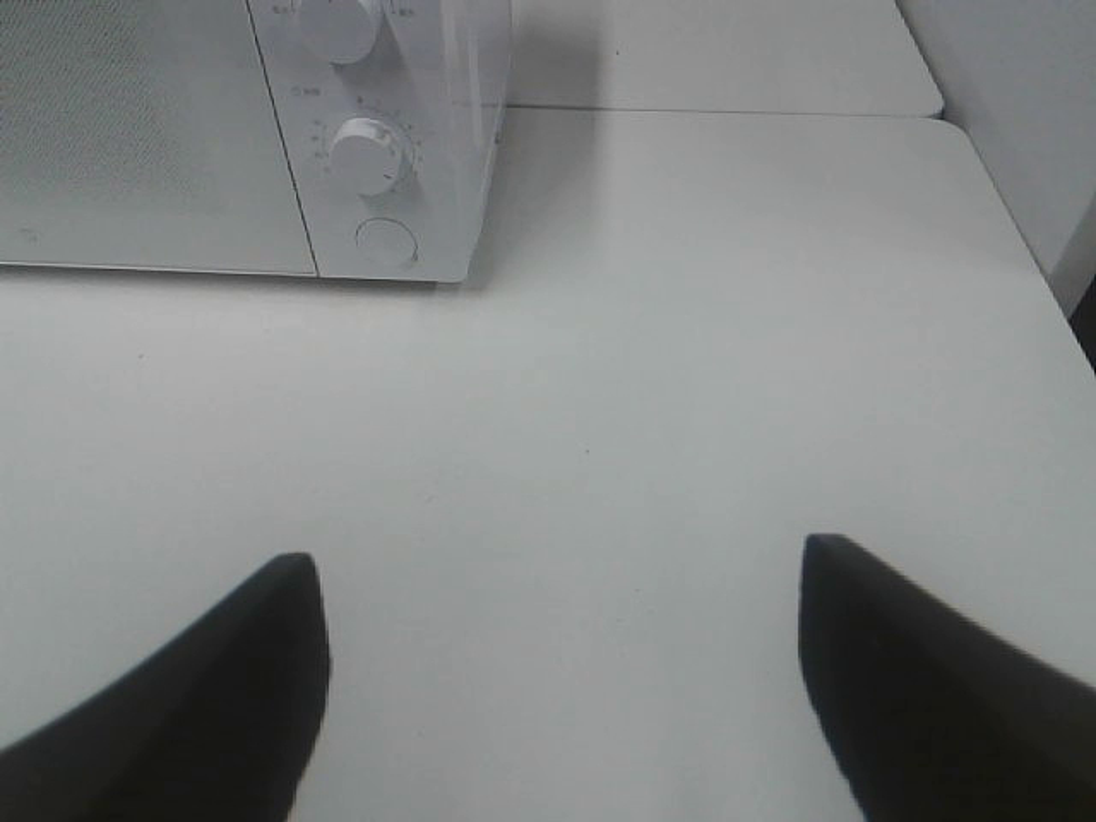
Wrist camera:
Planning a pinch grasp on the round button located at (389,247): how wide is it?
Roughly 35 millimeters.
